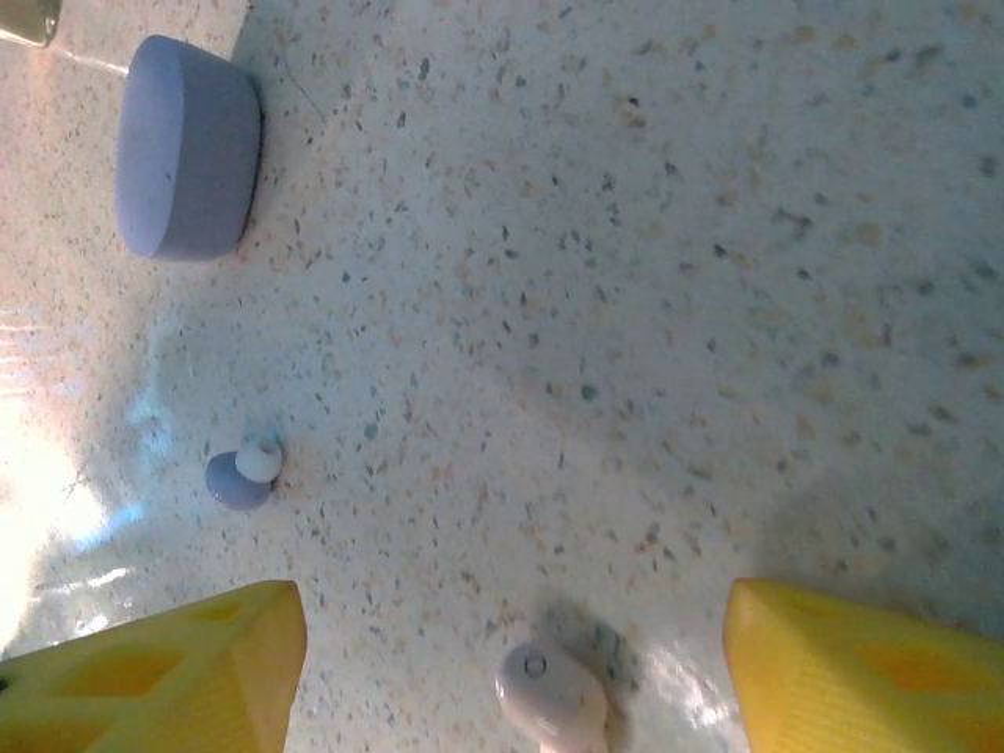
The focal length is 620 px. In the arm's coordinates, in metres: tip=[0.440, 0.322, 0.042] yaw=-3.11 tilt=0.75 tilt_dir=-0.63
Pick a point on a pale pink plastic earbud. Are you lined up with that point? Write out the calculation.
Pale pink plastic earbud: at (552, 698)
Where the gripper would land if lowered vertically: (597, 565)
Offset right in the picture ~ -0.004 m
Offset up in the picture ~ -0.021 m
Picture right, in the arm's axes = (cos(yaw), sin(yaw)) = (cos(-3.11), sin(-3.11)) = (-1.000, -0.032)
Picture up, in the arm's axes = (-sin(yaw), cos(yaw)) = (0.032, -1.000)
Move = offset right * picture right + offset up * picture up = -0.004 * (-1.000, -0.032) + (-0.021) * (0.032, -1.000) = (0.003, 0.021) m
Goal = tip + move = (0.440, 0.322) + (0.003, 0.021) = (0.443, 0.343) m
Distance to move = sqrt(0.003**2 + 0.021**2) = 0.021 m
Lined up (within 0.02 m)? 0.021 >= 0.02, so no
